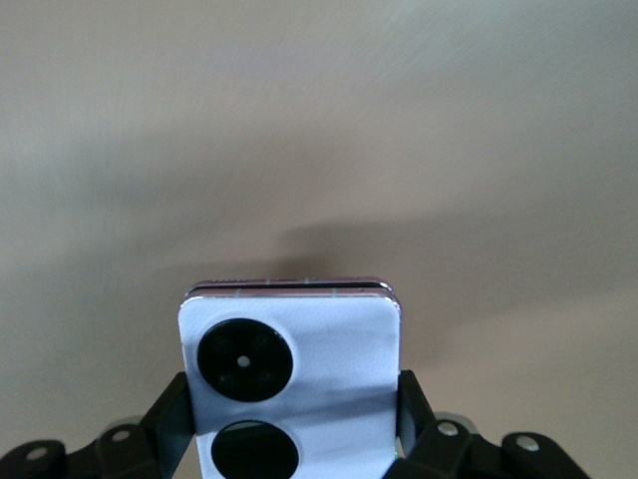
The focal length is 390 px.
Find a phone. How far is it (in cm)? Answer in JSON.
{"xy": [291, 359], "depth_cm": 13.0}
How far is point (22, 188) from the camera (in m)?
0.168
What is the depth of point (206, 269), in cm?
18.4
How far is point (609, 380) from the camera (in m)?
0.213
